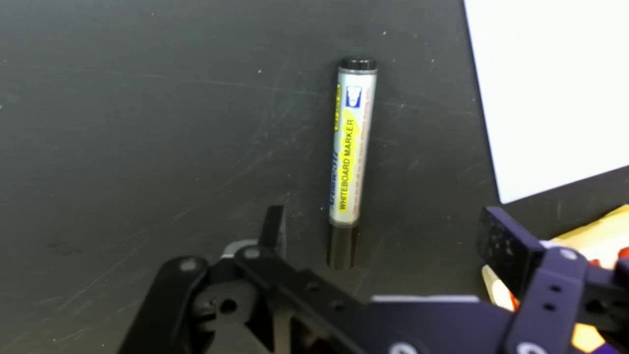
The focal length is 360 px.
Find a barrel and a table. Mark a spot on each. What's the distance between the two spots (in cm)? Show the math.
Barrel: pixel (354, 144), depth ≈ 18.6 cm
Table: pixel (147, 123), depth ≈ 19.6 cm
Difference in the image plane ≈ 11.2 cm
Depth difference = 19.6 − 18.6 = 1.0 cm
Total distance = √(difference in the image plane² + depth difference²) = √(11.2² + 1.0²) = 11.2 cm
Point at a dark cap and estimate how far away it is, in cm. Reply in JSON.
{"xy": [343, 248], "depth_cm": 22.3}
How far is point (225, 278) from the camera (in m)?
0.111
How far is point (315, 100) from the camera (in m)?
0.193
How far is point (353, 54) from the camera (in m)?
0.183
